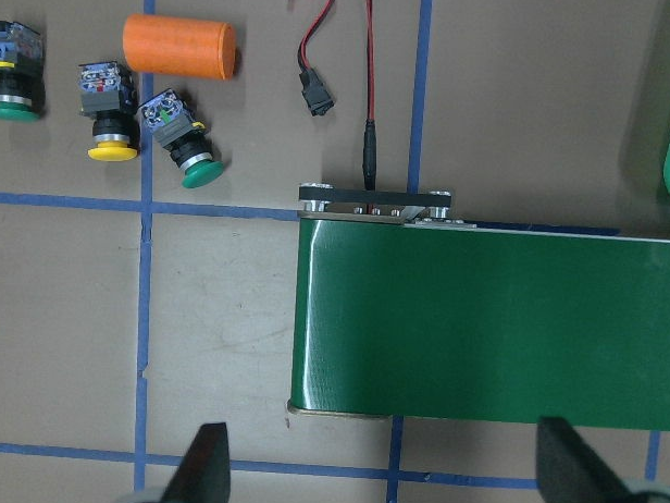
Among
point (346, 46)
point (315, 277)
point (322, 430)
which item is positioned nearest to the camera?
point (315, 277)

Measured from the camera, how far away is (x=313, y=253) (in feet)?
1.262

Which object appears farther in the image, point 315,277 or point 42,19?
point 42,19

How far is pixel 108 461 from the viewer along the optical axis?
48.2 cm

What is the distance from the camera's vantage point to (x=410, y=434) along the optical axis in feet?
1.545

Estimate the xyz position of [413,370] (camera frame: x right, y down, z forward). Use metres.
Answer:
(0.061, 0.092, 0.391)

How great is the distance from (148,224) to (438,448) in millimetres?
338

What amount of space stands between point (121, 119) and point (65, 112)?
64mm

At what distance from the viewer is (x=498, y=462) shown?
47.1 cm

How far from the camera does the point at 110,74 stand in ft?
1.385

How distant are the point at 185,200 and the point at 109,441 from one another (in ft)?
0.788

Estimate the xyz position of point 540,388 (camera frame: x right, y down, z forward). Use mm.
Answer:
(159, 106, 389)

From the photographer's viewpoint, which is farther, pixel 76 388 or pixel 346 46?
pixel 76 388

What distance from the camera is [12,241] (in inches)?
18.26

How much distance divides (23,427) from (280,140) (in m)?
0.364

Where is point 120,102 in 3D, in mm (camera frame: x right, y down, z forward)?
(-180, -124, 423)

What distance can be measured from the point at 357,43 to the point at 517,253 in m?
0.225

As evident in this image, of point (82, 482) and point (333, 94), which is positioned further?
point (82, 482)

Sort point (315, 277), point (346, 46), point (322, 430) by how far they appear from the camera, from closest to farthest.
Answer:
point (315, 277) → point (346, 46) → point (322, 430)

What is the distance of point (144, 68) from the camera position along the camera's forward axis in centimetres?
41.9

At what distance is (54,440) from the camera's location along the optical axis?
481mm

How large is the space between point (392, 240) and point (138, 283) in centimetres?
24.1

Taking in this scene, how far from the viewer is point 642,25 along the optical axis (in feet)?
1.412
